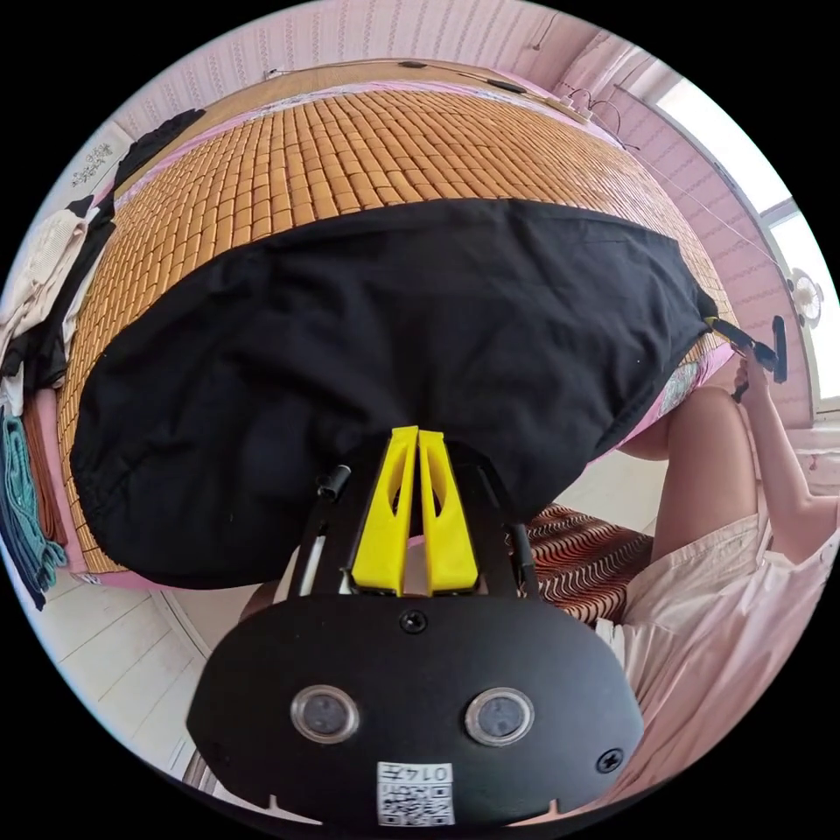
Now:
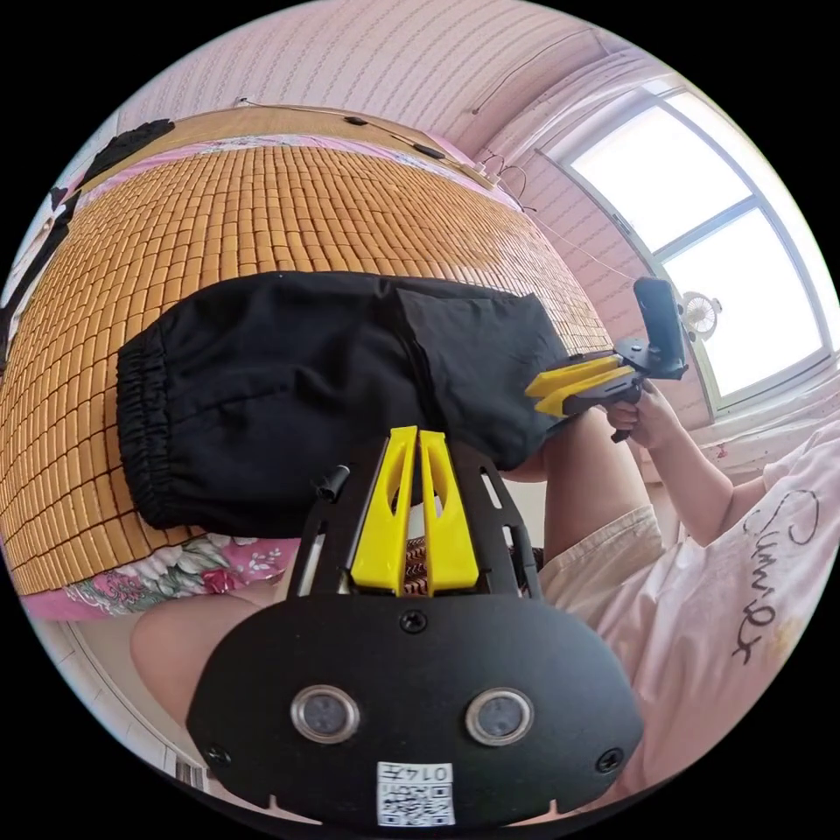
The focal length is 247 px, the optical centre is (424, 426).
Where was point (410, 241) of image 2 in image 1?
[529, 177]
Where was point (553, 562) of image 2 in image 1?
[665, 558]
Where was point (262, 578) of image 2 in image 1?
hidden
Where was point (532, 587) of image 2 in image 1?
on the gripper
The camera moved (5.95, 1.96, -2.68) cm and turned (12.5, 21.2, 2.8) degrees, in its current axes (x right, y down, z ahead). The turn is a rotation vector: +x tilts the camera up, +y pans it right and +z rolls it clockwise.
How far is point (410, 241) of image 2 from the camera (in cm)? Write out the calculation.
Same point in image 1: (529, 177)
Lens distortion: too large to triangulate
Depth ≈ 39.2 cm
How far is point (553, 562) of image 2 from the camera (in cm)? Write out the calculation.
Same point in image 1: (665, 558)
Lens distortion: too large to triangulate
Depth ≈ 29.7 cm
